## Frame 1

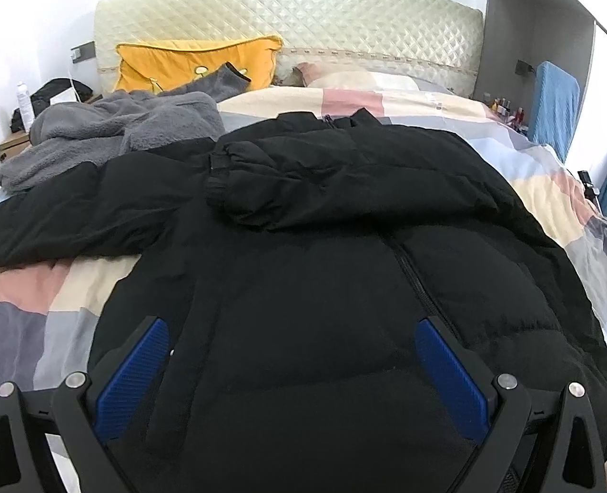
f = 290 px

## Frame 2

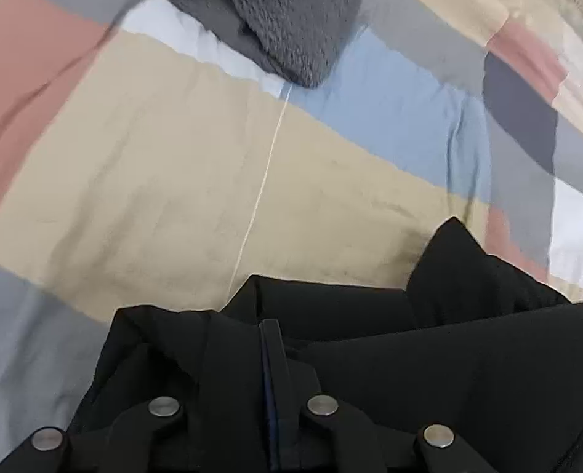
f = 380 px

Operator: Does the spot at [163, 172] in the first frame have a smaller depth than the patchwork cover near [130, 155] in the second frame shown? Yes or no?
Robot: no
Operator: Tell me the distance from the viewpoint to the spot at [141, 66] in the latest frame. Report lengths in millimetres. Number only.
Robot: 280
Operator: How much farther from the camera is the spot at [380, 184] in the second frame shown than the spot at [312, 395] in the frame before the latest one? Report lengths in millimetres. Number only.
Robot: 161
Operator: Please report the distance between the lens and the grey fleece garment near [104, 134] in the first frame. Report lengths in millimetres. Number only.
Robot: 487
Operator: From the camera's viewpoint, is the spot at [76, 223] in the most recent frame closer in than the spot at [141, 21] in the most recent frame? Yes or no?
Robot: yes
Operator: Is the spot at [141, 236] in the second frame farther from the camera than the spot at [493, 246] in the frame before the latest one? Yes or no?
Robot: no
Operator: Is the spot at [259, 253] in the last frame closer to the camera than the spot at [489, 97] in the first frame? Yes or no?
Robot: yes
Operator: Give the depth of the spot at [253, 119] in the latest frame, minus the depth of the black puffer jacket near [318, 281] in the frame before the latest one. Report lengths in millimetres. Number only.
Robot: 49
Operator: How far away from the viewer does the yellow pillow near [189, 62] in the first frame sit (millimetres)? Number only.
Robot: 828
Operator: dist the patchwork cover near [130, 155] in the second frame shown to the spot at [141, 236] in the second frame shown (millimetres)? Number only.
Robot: 63
